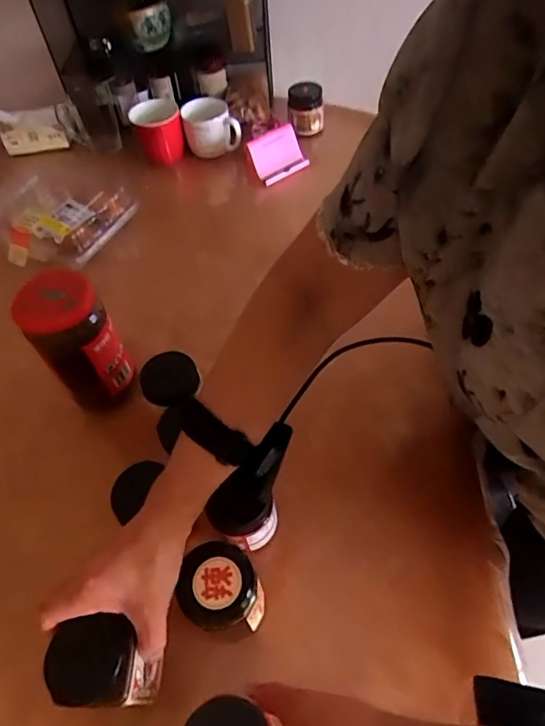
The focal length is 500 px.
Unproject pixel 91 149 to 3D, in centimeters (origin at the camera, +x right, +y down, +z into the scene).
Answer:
(-37.2, -44.0, 102.2)

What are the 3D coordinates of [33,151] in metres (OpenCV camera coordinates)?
(-0.489, -0.431, 1.015)

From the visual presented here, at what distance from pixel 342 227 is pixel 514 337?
0.127 metres

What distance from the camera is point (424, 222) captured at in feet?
0.943

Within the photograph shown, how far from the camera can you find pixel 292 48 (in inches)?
36.51

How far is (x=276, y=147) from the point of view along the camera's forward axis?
0.871 metres

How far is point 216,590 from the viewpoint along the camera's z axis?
1.328 ft

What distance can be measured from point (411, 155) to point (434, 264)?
0.231 feet

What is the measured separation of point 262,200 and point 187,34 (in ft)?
1.162

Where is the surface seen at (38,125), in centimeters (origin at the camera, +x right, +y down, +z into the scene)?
(-46.4, -47.0, 98.3)

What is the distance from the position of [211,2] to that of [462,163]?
884 mm

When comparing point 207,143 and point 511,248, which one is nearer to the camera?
point 511,248

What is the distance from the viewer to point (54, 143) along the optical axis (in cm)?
99.8

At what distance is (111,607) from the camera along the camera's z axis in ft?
1.223

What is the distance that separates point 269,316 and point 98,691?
0.302m

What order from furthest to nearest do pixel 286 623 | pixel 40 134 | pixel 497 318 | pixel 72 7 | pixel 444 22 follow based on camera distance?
pixel 40 134 → pixel 72 7 → pixel 286 623 → pixel 497 318 → pixel 444 22

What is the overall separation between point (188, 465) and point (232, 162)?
736mm

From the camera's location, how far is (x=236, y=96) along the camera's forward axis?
3.181ft

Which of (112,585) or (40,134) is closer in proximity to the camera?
(112,585)

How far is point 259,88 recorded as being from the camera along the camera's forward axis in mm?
954

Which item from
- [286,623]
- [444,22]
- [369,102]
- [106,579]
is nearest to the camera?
[444,22]

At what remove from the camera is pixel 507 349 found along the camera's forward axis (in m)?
0.280

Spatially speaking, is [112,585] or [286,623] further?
[286,623]
